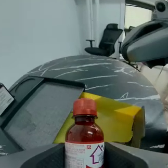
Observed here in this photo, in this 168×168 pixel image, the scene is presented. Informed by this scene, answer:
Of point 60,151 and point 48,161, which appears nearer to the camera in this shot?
point 48,161

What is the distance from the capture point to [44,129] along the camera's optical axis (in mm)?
127

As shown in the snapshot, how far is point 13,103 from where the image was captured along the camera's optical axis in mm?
173

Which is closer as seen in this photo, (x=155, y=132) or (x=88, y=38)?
(x=155, y=132)

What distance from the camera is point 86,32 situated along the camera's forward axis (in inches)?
83.94

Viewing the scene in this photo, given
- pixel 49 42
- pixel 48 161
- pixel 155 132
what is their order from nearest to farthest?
pixel 48 161 → pixel 155 132 → pixel 49 42

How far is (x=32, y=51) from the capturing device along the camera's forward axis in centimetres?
65.6

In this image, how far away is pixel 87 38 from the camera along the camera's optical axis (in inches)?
81.75

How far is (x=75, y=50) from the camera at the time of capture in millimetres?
1907

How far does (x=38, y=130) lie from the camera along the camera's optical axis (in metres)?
0.125

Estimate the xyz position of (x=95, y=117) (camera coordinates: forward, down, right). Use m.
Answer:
(0.089, 0.041, 0.014)

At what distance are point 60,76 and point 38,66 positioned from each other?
0.318 meters

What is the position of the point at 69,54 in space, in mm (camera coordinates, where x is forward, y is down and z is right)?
(1565, -593, -274)

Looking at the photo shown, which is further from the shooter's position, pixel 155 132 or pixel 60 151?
pixel 155 132

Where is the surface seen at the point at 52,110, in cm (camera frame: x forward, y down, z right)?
(16.4, 5.8, -7.3)

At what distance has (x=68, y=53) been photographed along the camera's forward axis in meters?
1.509

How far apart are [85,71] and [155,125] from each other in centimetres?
37.2

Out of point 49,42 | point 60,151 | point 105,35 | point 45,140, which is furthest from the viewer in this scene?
point 105,35

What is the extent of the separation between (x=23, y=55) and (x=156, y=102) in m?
0.865

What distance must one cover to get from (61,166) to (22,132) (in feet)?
0.421

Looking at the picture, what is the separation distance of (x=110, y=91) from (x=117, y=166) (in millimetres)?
252

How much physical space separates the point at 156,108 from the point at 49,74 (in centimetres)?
52.0

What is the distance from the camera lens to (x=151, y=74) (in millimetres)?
1728
